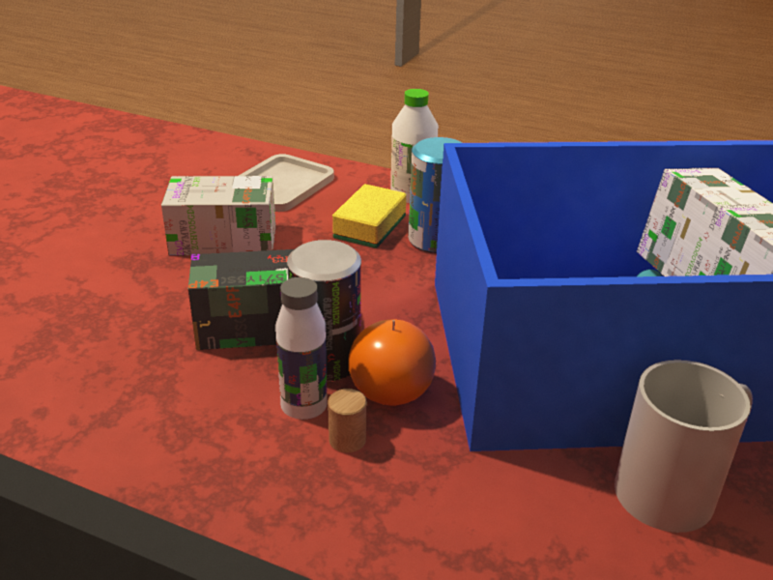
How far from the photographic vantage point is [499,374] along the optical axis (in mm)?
668

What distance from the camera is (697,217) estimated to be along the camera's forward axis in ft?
2.57

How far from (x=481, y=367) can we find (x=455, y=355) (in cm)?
12.2

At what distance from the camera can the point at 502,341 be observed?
649 millimetres

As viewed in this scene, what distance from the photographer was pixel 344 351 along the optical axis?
76.6cm

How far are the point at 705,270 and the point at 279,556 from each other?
463 millimetres

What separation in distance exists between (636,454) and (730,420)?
0.256ft

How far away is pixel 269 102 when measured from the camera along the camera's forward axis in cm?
313.7

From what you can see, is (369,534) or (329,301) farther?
(329,301)

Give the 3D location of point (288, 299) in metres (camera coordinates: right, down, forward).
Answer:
(-0.080, 0.008, 0.680)

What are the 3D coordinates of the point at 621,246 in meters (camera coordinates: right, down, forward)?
(0.257, -0.048, 0.906)

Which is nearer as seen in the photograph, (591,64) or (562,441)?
(562,441)

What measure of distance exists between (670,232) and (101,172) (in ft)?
2.47

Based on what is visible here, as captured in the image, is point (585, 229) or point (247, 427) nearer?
point (247, 427)

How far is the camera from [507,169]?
2.772 ft

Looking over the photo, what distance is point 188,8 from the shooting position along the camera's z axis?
4.17 m

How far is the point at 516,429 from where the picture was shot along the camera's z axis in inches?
27.69
